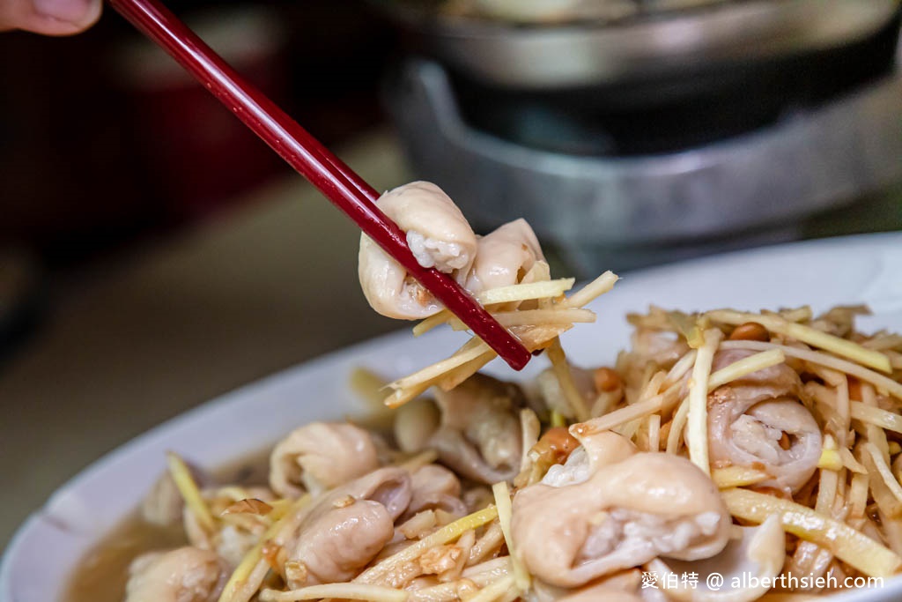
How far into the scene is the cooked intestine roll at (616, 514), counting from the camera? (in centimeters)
24.2

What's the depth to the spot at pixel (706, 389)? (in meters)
0.265

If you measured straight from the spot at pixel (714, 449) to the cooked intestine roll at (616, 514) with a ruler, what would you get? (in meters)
0.031

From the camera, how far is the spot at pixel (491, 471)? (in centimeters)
31.1

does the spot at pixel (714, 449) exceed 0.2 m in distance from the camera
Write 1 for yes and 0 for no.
1

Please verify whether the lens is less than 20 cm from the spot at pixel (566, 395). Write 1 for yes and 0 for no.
0

